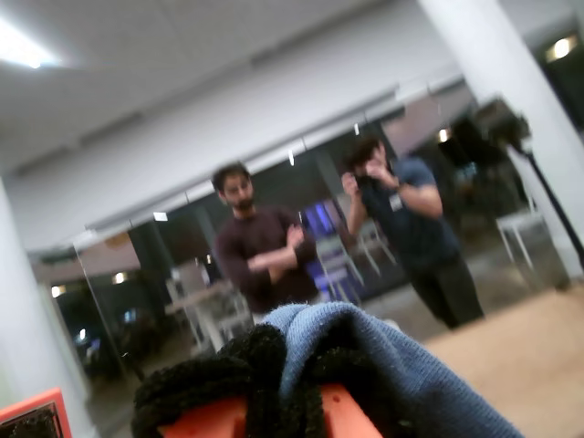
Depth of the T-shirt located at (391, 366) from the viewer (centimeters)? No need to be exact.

Its depth is about 10 cm.

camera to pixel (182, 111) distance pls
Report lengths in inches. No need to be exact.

I'd say 127 in.

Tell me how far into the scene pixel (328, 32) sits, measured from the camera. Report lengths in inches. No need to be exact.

That's 124 in.

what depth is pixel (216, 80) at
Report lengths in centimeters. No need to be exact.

Looks like 320 cm.

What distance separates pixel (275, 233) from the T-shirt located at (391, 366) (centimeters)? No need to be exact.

Around 140 cm.

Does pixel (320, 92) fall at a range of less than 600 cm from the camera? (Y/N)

Y

